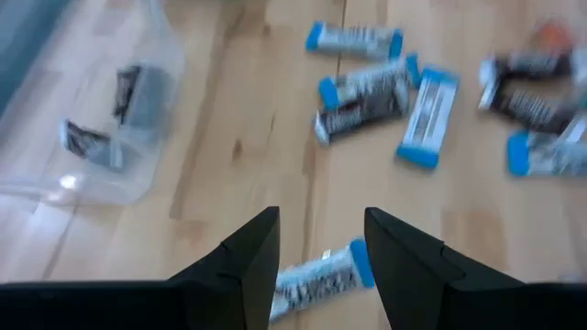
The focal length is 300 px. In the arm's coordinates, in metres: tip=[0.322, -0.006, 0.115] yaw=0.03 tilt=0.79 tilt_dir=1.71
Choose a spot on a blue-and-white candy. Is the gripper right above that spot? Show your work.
Blue-and-white candy: at (320, 274)
Going straight down, the gripper lands at: (329, 261)
Offset right in the image ≈ -0.006 m
Offset up in the image ≈ -0.008 m
Image right, in the arm's axes = (cos(yaw), sin(yaw)) = (cos(0.03), sin(0.03)) = (1.000, 0.030)
Image up, in the arm's axes = (-sin(yaw), cos(yaw)) = (-0.030, 1.000)
Move = offset right * image right + offset up * image up = -0.006 * (1.000, 0.030) + (-0.008) * (-0.030, 1.000) = (-0.006, -0.008) m
Target = tip + move = (0.322, -0.006) + (-0.006, -0.008) = (0.316, -0.014) m
Distance to move = sqrt((-0.006)^2 + (-0.008)^2) = 0.010 m
Lined up (within 0.02 m)? 0.010 < 0.02, so yes
